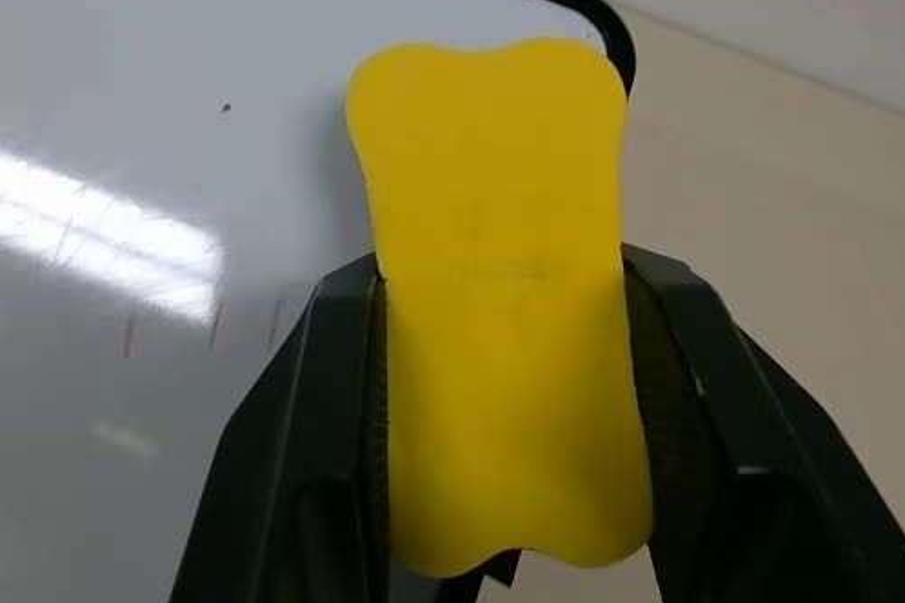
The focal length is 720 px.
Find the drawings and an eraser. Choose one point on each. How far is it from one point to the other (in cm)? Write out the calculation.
Drawings: pixel (215, 326), depth ≈ 10.7 cm
Eraser: pixel (502, 324), depth ≈ 8.8 cm
Gap across the image ≈ 4.1 cm
Depth gap = 10.7 - 8.8 = 1.9 cm
Total distance = √(gap across the image² + depth gap²) = √(4.1² + 1.9²) = 4.5 cm
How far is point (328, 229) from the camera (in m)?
0.113
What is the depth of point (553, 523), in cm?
8.2
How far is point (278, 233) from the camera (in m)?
0.112
